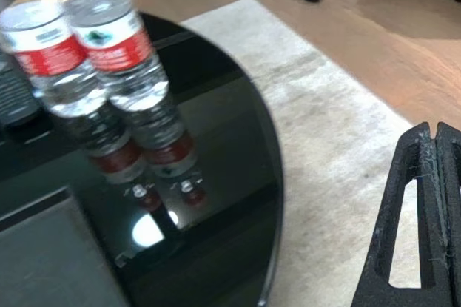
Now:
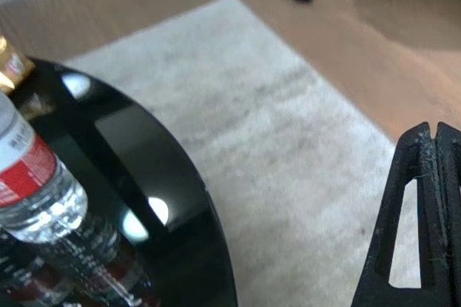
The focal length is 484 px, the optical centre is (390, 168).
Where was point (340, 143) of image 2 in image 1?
[346, 110]
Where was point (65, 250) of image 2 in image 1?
[153, 113]
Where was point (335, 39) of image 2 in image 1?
[341, 31]
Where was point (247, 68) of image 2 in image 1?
[264, 53]
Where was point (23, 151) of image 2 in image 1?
[135, 30]
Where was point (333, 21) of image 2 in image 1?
[339, 16]
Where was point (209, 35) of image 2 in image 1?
[230, 28]
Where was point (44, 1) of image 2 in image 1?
hidden
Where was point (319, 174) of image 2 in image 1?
[328, 134]
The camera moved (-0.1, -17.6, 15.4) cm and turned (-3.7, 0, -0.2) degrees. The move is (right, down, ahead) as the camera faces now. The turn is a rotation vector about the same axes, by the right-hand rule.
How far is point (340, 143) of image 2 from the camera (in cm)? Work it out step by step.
Same point in image 1: (346, 110)
Lens distortion: small
With the camera's turn undone = (346, 110) rotated by (3.7, 0, 0.2) degrees = (346, 78)
Parallax in y = 78 - 143 = -65 px
Pixels from centre = 78 - 168 = -90 px
Depth = (focal length * move down - pixels from centre * move ahead) / parallax = (484 * (-17.6) - (-90) * 15.4) / (-65) = (-8518.4 - (-1386)) / (-65) = -7132.4 / (-65) = 109.7 cm
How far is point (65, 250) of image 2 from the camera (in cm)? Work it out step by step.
Same point in image 1: (153, 113)
Lens distortion: small
With the camera's turn undone = (153, 113) rotated by (3.7, 0, 0.2) degrees = (151, 80)
Parallax in y = 80 - 250 = -170 px
Pixels from centre = 80 - 168 = -88 px
Depth = (focal length * move down - pixels from centre * move ahead) / parallax = (484 * (-17.6) - (-88) * 15.4) / (-170) = (-8518.4 - (-1355.2)) / (-170) = -7163.2 / (-170) = 42.1 cm
